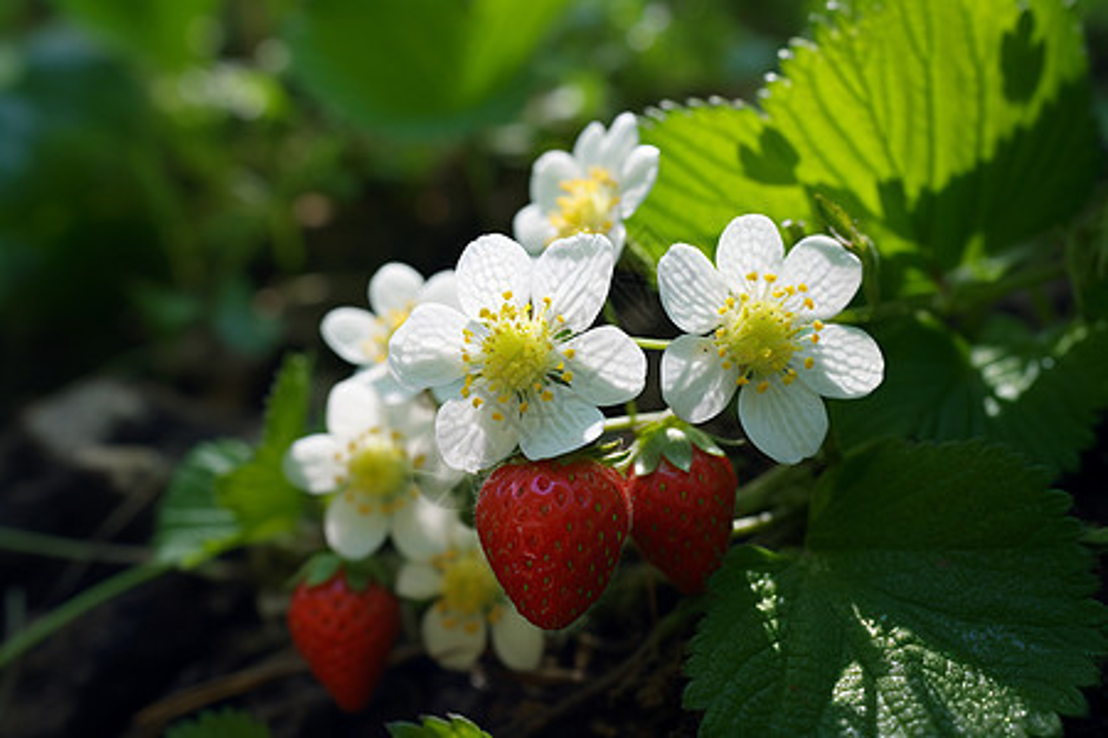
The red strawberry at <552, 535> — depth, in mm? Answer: 165 mm
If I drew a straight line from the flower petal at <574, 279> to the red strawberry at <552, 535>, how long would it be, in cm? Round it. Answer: 3 cm
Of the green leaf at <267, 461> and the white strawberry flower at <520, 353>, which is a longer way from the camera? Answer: the green leaf
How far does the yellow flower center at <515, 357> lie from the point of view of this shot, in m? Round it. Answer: 0.17 m
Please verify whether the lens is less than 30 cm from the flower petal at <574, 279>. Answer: yes
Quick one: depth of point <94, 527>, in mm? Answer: 260 mm
